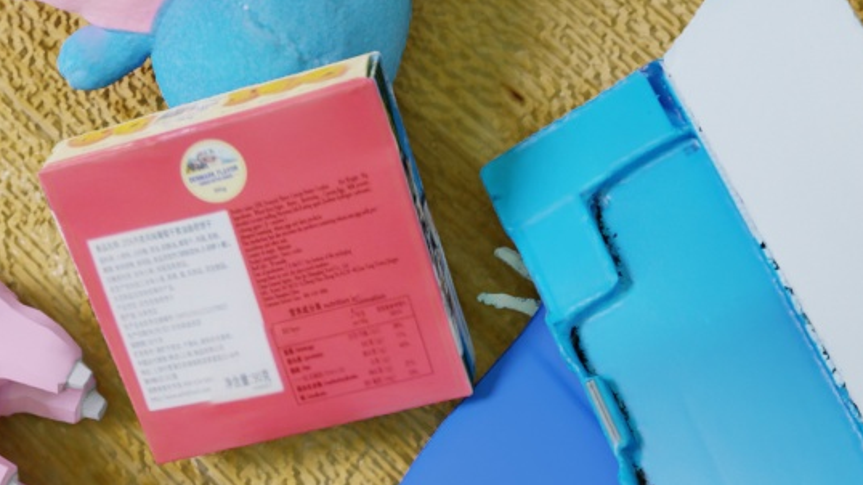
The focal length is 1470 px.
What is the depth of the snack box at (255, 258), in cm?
60.8
